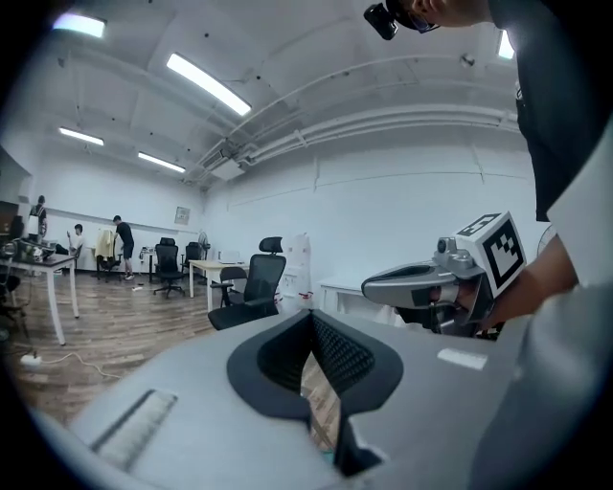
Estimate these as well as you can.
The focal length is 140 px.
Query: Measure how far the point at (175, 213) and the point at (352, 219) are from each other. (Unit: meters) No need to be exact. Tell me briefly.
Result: They're about 4.9m apart.
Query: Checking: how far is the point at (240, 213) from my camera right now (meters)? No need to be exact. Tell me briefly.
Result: The point at (240, 213) sits about 3.1m away.
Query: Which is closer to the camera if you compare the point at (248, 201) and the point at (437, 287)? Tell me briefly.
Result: Closer: the point at (437, 287)
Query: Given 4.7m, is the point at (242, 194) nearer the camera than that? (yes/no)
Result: Yes
